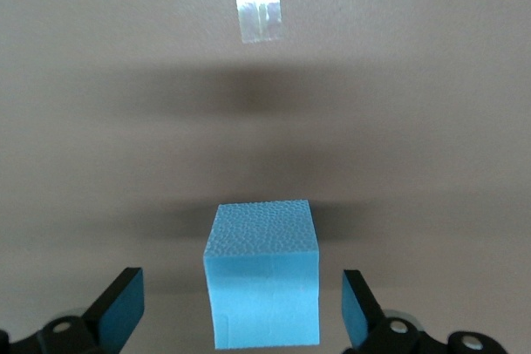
Measured left/right from the fingertips, the block near column 264, row 271 sits 1 centimetre right.
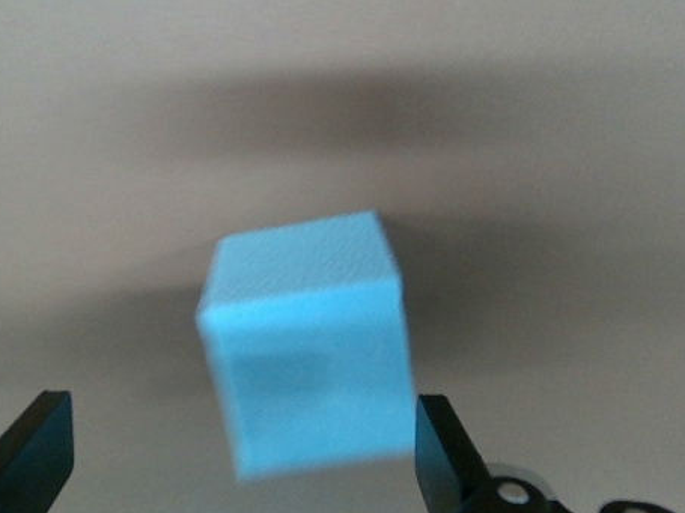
Measured left/right from the fingertips, the blue block near column 309, row 345 sits 2 centimetres right.
